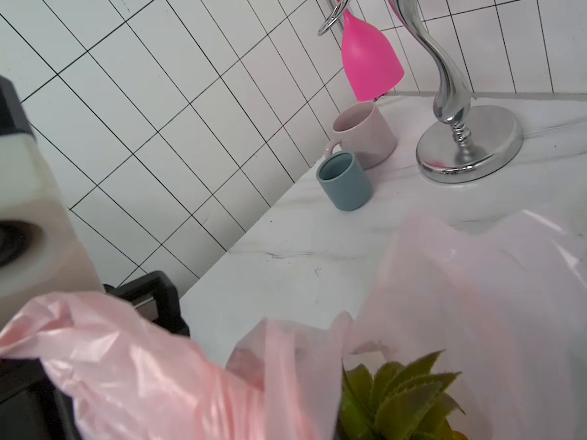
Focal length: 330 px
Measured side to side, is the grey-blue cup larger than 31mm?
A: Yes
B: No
A
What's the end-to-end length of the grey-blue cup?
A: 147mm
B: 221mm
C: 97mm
C
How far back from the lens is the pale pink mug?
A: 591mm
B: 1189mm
A
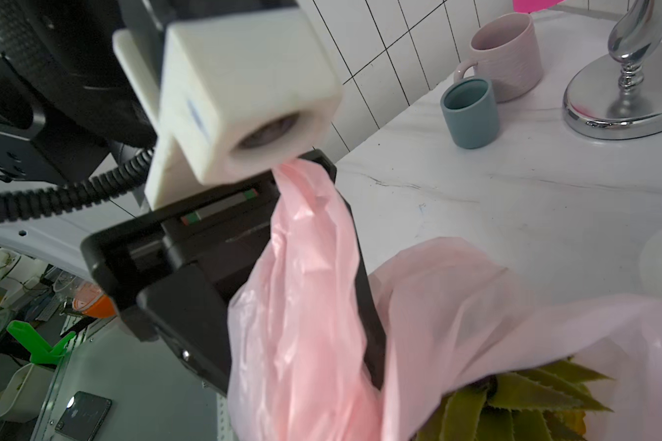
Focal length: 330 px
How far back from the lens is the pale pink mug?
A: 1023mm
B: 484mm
B
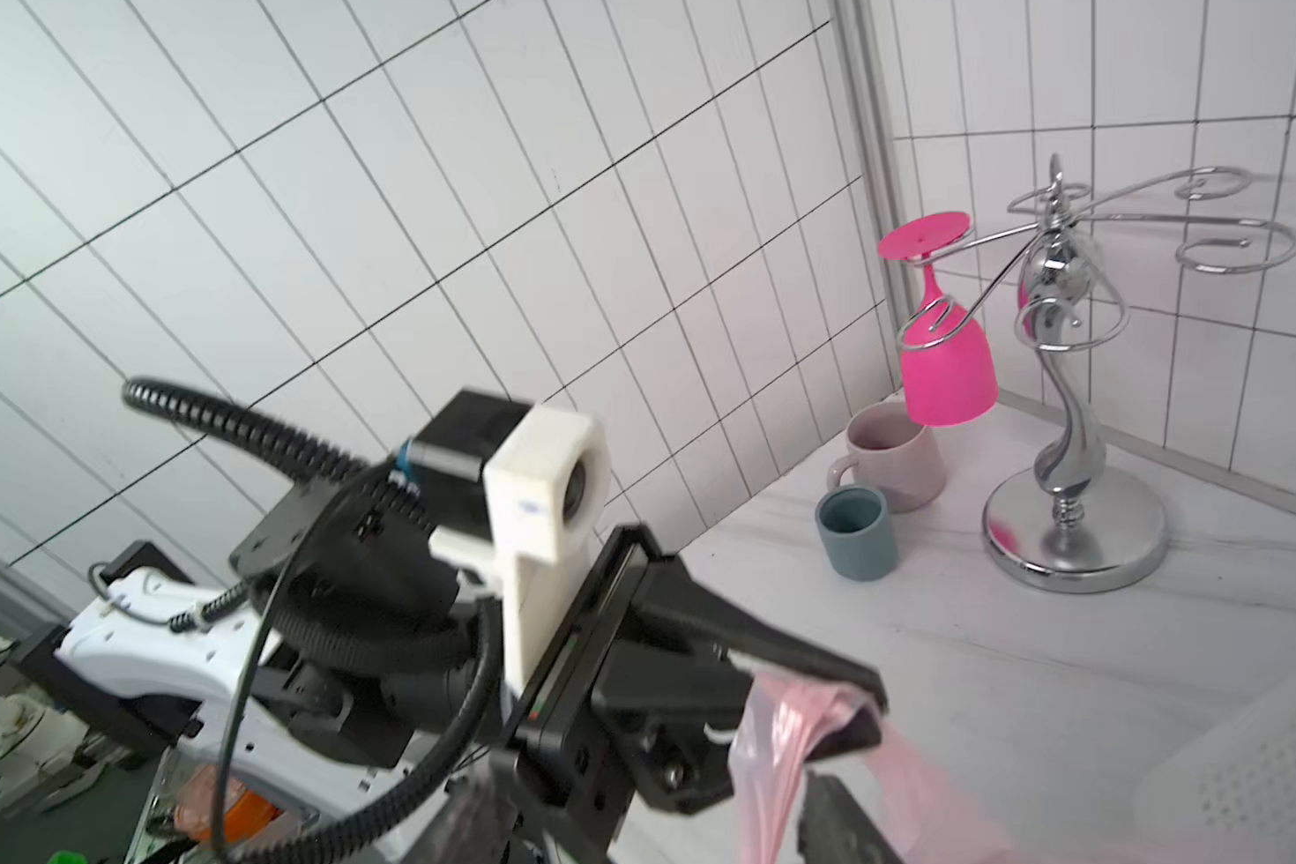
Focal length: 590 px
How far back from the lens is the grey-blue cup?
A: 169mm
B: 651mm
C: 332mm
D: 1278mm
B
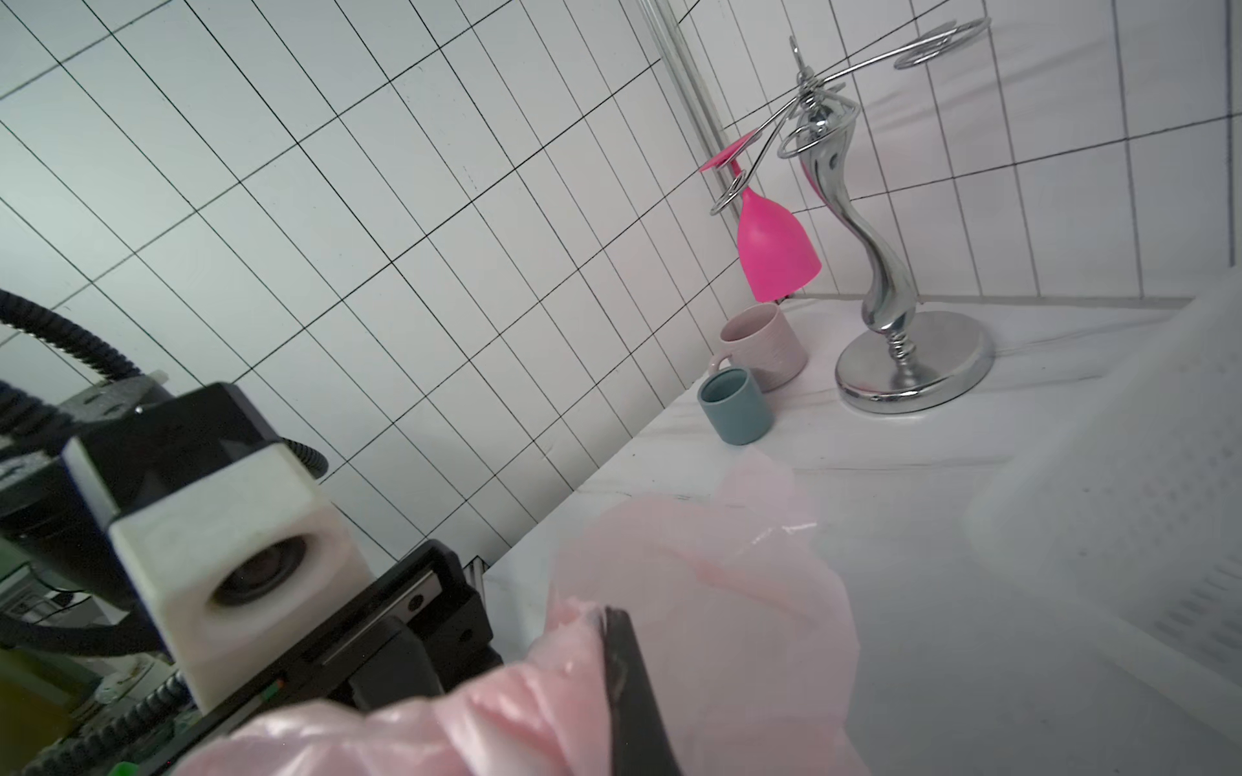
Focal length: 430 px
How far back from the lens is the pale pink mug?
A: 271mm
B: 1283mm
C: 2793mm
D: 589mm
D
